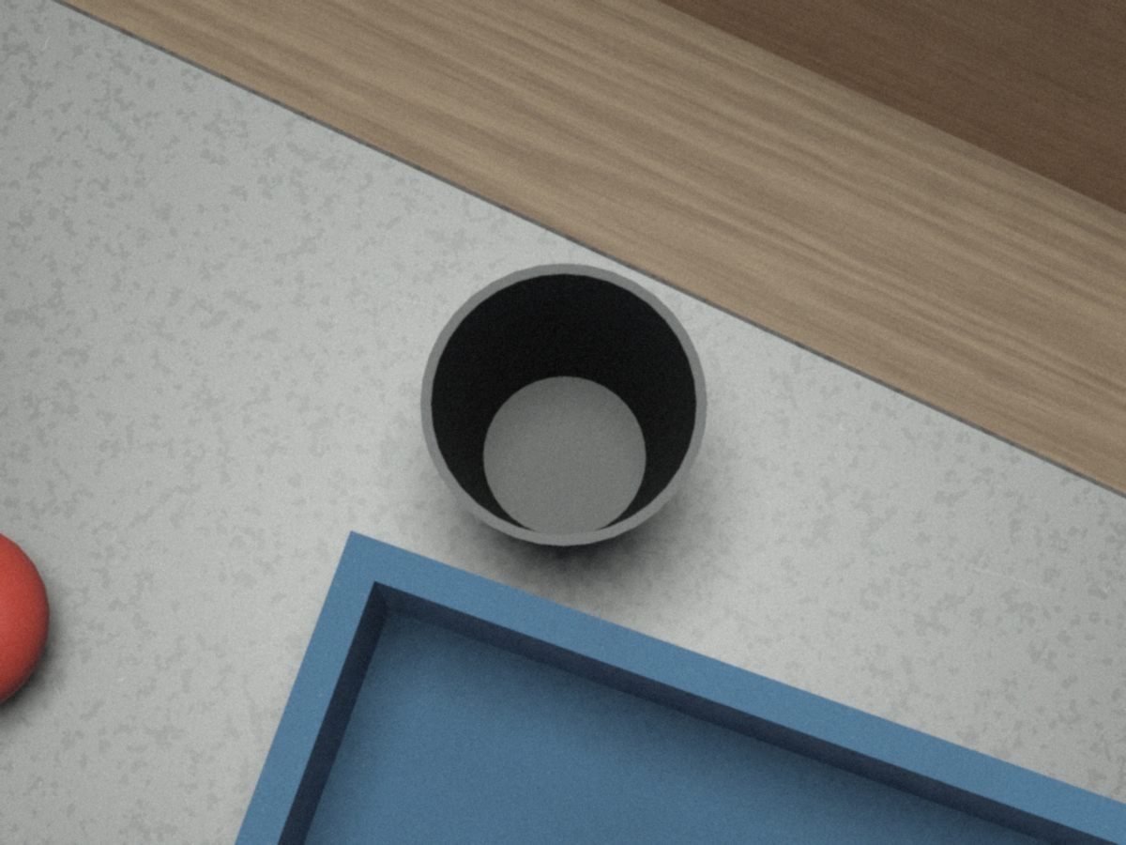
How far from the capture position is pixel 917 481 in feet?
2.988

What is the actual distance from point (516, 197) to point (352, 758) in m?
0.885

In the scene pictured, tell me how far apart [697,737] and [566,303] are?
5.67 inches

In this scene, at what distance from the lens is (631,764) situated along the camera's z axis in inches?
35.14

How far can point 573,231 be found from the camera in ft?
5.714

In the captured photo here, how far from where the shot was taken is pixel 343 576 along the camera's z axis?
831mm

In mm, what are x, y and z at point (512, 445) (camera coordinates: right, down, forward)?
(-16, 7, 909)

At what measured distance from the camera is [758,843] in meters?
0.888

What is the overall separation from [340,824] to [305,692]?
0.080 meters

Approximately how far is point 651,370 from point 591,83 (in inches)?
35.94

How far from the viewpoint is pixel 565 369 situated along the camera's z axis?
0.906m

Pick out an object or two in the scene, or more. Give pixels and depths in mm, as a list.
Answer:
- cup (563, 405): 911 mm

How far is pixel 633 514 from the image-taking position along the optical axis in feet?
2.703

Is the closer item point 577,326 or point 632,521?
point 632,521

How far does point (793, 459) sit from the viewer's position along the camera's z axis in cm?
91.2

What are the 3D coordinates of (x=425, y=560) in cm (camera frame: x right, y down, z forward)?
(-3.9, 3.9, 83.1)

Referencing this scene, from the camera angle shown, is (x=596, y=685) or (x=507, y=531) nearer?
(x=507, y=531)

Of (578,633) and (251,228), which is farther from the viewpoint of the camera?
(251,228)
